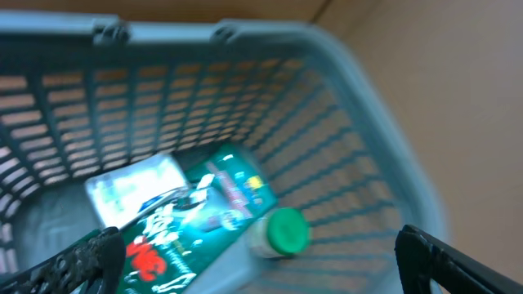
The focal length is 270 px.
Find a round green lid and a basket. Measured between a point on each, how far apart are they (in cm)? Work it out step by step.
Round green lid: pixel (288, 225), depth: about 39.0 cm
Basket: pixel (122, 91), depth: about 25.8 cm
Gap across the image: about 24.4 cm
Depth gap = 39.0 - 25.8 = 13.2 cm
Distance = sqrt(gap across the image^2 + depth gap^2) = sqrt(24.4^2 + 13.2^2) = 27.7 cm
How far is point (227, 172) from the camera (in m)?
0.46
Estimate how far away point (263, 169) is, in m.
0.50
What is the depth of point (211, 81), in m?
0.31
